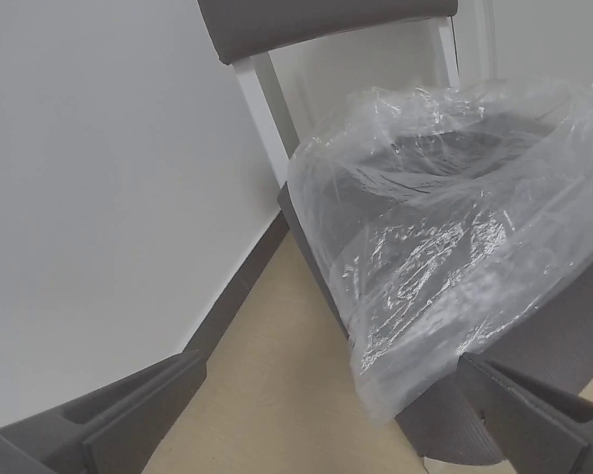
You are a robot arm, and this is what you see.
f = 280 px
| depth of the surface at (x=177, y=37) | 23.0 inches |
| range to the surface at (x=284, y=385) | 23.5 inches |
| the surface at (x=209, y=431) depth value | 22.0 inches |
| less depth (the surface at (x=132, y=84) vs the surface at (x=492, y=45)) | the surface at (x=492, y=45) |
